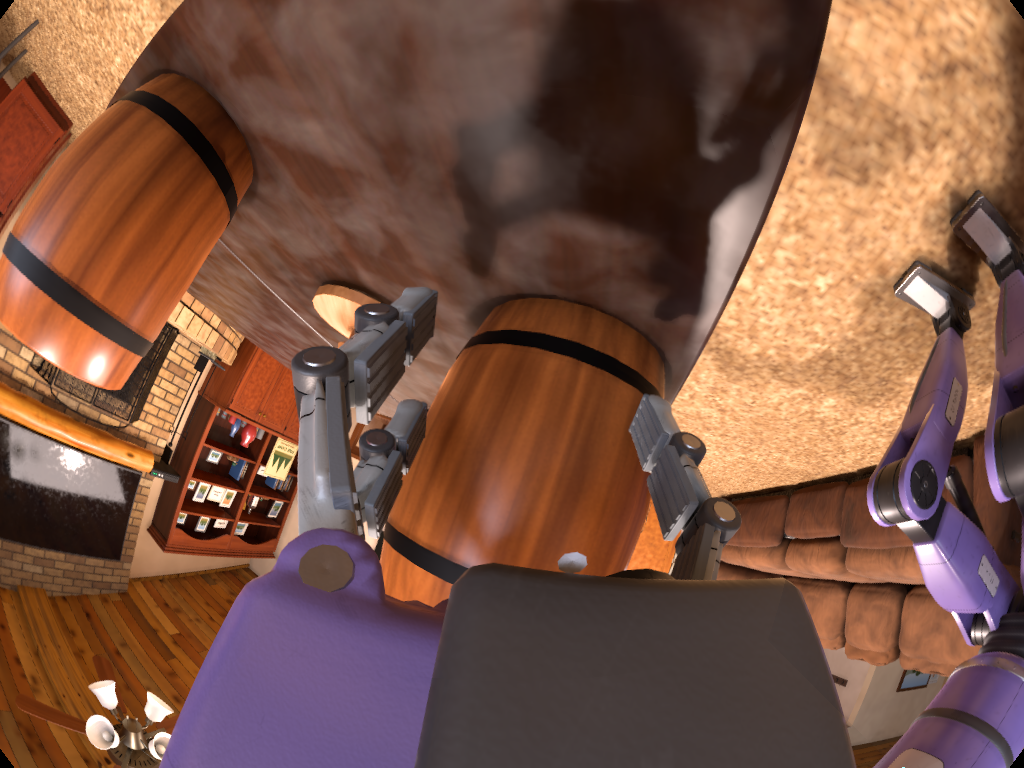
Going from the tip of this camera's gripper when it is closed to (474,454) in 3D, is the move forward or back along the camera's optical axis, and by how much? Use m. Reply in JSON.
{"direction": "forward", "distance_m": 0.029}

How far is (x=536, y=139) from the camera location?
12.3cm

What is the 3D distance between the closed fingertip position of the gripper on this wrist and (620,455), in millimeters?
63

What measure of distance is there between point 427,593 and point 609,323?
0.177 m

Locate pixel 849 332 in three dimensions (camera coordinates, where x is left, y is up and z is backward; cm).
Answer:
(-80.1, 12.2, -64.2)

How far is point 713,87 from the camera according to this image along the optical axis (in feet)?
0.256

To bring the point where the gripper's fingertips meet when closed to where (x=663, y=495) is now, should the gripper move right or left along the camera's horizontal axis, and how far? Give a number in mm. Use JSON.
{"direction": "right", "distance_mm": 44}

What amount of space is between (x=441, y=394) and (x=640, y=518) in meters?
0.139

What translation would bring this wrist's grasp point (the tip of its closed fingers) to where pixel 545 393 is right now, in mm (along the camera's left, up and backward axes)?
(-7, 5, -36)

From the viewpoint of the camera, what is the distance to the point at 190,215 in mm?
140

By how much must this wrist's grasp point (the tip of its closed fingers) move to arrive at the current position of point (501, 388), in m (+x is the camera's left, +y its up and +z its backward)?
(0.015, 0.008, -0.043)

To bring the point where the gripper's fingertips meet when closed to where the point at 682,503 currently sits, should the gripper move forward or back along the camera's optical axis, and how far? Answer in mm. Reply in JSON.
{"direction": "back", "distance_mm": 45}

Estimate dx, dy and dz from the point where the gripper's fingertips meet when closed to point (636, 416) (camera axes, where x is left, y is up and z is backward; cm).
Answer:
(-4.7, -0.5, -1.1)

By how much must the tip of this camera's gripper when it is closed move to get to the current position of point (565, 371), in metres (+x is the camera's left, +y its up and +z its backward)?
(-0.018, 0.016, -0.040)

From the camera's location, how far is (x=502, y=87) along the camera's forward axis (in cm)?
10.5

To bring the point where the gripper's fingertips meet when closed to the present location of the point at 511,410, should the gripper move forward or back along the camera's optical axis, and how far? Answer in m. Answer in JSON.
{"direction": "forward", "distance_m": 0.034}

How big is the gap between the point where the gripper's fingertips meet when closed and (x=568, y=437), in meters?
0.037

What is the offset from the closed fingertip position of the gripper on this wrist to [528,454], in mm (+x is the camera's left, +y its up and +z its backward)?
(2, -23, -23)

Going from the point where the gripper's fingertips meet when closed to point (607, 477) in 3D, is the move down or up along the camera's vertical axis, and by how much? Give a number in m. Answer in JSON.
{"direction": "down", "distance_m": 0.037}

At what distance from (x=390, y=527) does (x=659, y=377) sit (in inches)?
7.36
